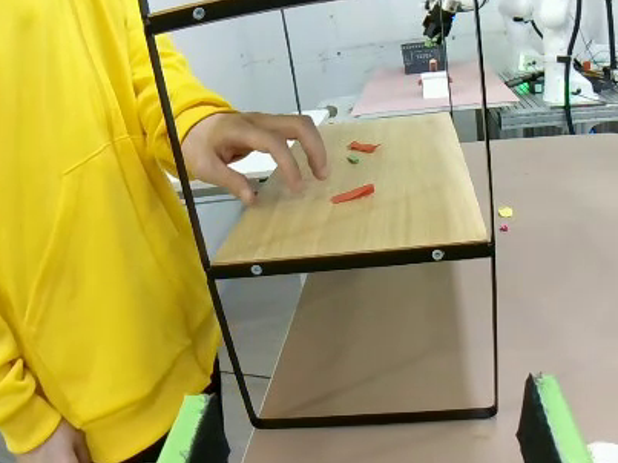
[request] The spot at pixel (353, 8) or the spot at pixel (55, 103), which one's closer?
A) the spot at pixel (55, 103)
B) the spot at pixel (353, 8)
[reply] A
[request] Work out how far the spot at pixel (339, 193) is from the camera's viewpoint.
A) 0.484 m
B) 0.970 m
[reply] A
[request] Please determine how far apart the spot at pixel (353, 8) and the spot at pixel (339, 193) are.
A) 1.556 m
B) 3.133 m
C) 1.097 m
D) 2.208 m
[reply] B
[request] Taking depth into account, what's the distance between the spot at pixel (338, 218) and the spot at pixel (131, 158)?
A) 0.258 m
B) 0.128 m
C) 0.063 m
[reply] A
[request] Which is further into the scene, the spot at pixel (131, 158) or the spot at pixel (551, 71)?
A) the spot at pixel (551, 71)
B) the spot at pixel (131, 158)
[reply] A
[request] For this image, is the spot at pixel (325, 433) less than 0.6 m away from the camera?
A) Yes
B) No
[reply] A
